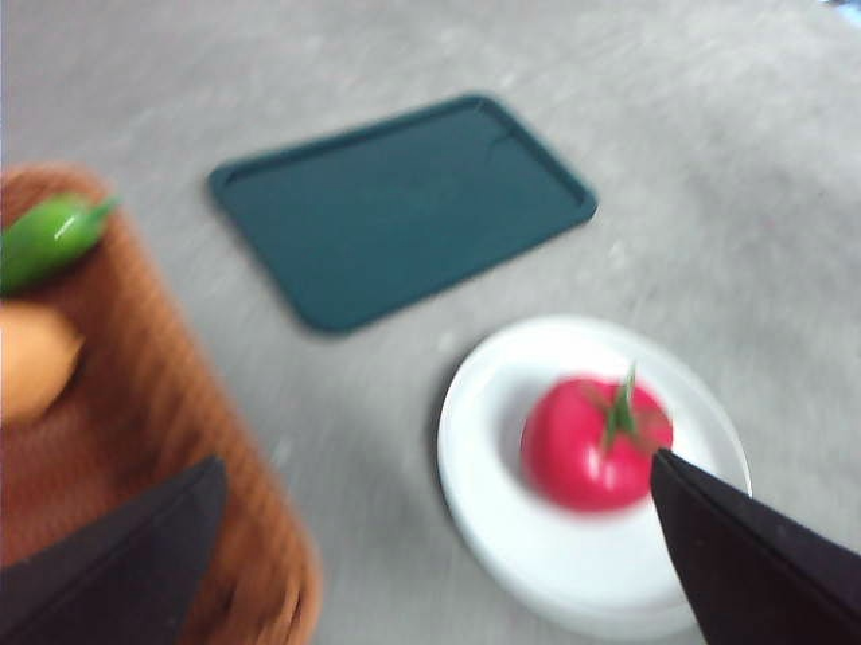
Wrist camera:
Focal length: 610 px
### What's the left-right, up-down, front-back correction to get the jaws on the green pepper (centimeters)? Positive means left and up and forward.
[+18.7, +1.0, +19.6]

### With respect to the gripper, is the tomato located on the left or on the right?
right

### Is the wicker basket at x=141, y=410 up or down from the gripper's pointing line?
down

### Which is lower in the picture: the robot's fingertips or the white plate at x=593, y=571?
the white plate at x=593, y=571

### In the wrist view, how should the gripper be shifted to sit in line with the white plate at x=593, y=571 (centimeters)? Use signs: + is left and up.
[-8.1, -17.0]

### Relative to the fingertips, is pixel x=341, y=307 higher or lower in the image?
higher

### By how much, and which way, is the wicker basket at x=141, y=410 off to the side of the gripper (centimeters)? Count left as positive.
+15.6

